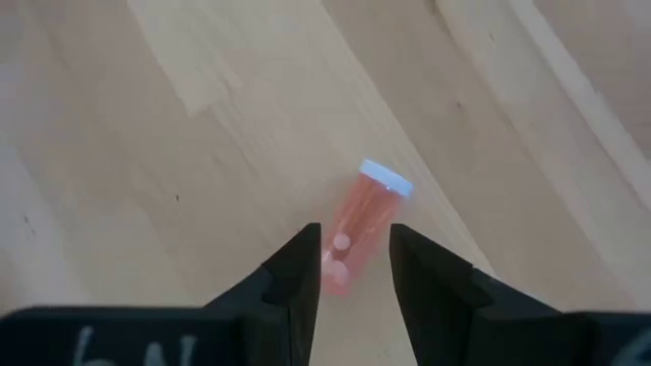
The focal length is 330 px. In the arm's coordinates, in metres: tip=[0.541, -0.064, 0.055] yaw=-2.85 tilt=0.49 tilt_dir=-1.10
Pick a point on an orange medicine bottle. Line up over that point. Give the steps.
Orange medicine bottle: at (364, 214)
Spot straight below the gripper: (357, 231)
Error right in the picture: about 0.004 m
Error up in the picture: about 0.008 m
Picture right, in the arm's axes = (cos(yaw), sin(yaw)) = (cos(-2.85), sin(-2.85)) = (-0.958, -0.287)
Picture up, in the arm's axes = (-sin(yaw), cos(yaw)) = (0.287, -0.958)
Move = error right * picture right + error up * picture up = 0.004 * (-0.958, -0.287) + 0.008 * (0.287, -0.958) = (-0.002, -0.009) m
Target = tip + move = (0.541, -0.064) + (-0.002, -0.009) = (0.539, -0.073) m
Distance to move = sqrt((-0.002)^2 + (-0.009)^2) = 0.009 m
Lined up before moving (within 0.02 m)? 0.009 < 0.02, so yes
